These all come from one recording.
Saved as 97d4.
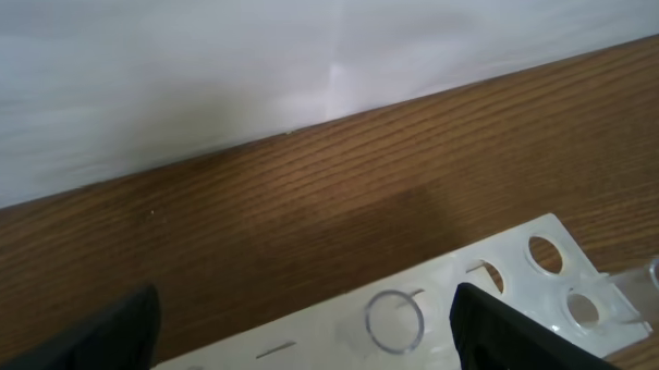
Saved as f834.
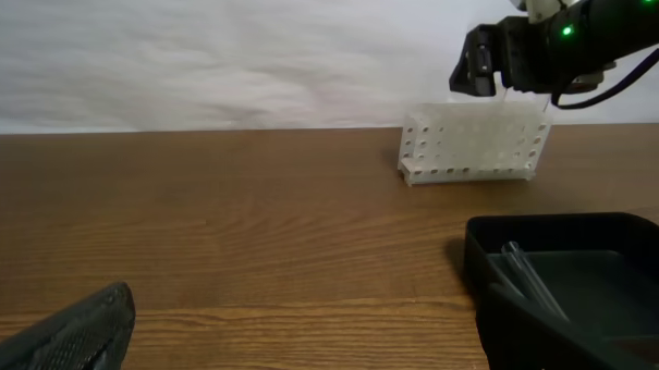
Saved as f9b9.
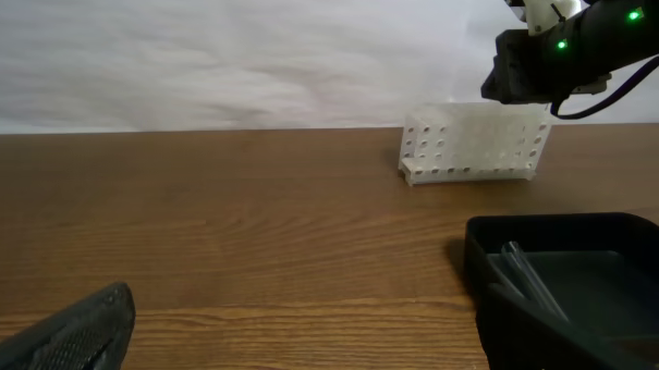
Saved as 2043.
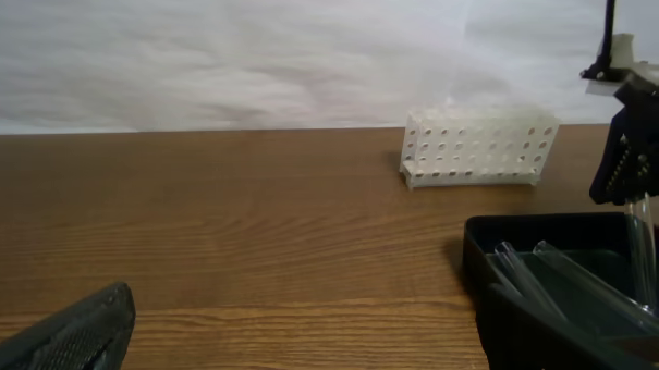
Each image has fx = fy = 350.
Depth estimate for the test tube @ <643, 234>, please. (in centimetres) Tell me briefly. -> Somewhere near 30.7 cm.
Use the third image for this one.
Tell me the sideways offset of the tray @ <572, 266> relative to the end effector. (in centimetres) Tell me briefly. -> Roughly 25.0 cm to the right for the tray @ <572, 266>.
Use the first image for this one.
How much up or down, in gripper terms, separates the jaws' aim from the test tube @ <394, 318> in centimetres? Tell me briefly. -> 3.5 cm down in the tool frame.
